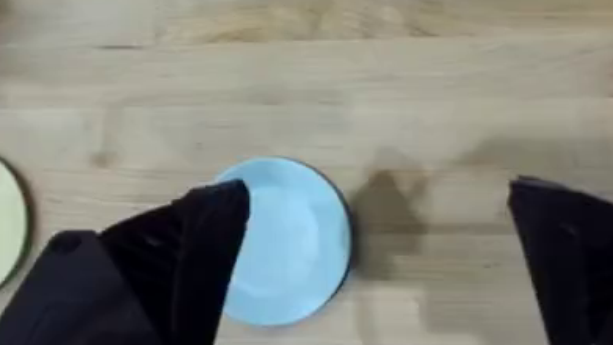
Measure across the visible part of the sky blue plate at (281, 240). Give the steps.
True span ≈ 11.3 cm
Opposite edges: (280, 157), (290, 323)
Span in pixels = √((290 − 280)² + (323 − 157)²) = 166 px
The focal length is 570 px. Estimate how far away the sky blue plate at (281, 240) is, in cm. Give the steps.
Depth = focal length × true span ÷ span in pixels = 570 × 11.3 ÷ 166 = 38.8 cm
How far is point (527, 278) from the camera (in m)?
0.380
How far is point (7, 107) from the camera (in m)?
0.433
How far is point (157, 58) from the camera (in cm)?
42.2
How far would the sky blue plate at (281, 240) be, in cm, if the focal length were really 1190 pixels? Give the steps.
Depth = focal length × true span ÷ span in pixels = 1190 × 11.3 ÷ 166 = 81.0 cm
